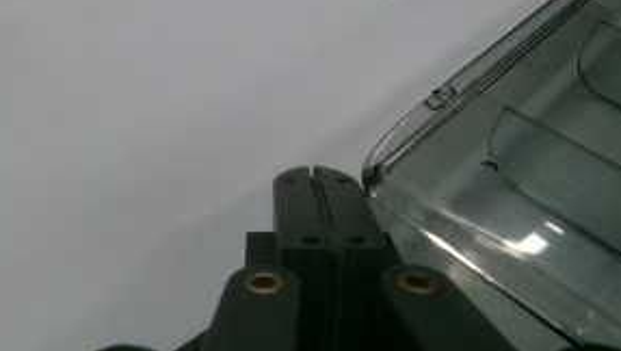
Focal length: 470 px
distance the box at (585, 157) to the spot at (133, 332) = 14.5 cm
distance the spot at (440, 146) to the spot at (174, 135) = 9.0 cm
distance the spot at (342, 319) to the spot at (509, 269) = 5.5 cm
distance the spot at (574, 222) to the spot at (321, 20) = 12.7 cm
distance camera to the spot at (574, 222) = 13.1 cm
nearer item, the box at (585, 157) vs the spot at (321, 20) = The box at (585, 157)
